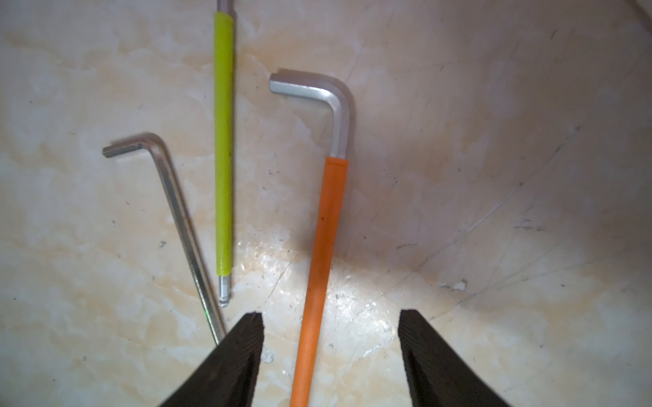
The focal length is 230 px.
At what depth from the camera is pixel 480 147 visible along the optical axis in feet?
0.365

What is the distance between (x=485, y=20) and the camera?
0.103 meters

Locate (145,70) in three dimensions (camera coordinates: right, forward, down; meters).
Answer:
(-0.093, 0.118, -0.063)

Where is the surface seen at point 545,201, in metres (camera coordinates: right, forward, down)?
(0.108, 0.113, 0.000)

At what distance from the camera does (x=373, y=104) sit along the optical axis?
0.367ft

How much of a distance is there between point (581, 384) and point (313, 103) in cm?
20.2

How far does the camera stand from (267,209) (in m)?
0.124

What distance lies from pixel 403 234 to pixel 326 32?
101 millimetres

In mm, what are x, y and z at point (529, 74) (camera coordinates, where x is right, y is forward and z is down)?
(94, 105, -54)

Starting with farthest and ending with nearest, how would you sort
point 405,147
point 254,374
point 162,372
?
point 162,372 → point 405,147 → point 254,374

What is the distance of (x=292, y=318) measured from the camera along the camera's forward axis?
5.26 inches

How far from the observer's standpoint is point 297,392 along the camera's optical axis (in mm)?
133

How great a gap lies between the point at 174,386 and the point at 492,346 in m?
0.194

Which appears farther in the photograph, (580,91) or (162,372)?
(162,372)

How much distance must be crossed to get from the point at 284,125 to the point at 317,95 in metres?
0.022

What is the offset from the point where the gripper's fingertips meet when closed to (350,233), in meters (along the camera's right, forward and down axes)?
(0.013, 0.028, -0.034)

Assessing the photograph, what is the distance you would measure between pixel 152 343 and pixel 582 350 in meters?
0.247

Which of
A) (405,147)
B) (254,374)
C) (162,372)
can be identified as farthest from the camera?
(162,372)

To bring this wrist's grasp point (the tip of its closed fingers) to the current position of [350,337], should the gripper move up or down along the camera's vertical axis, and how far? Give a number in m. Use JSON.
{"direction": "down", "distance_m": 0.023}

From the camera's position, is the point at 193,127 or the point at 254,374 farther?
the point at 193,127

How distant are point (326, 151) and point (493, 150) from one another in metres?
0.081

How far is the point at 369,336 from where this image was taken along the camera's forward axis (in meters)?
0.131

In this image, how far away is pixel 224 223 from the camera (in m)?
0.123

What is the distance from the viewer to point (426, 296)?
0.410 feet

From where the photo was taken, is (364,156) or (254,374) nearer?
(254,374)

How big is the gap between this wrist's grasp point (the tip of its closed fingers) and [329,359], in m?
0.055

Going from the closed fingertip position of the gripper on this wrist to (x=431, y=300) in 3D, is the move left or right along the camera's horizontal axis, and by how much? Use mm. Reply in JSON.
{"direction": "right", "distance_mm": 57}
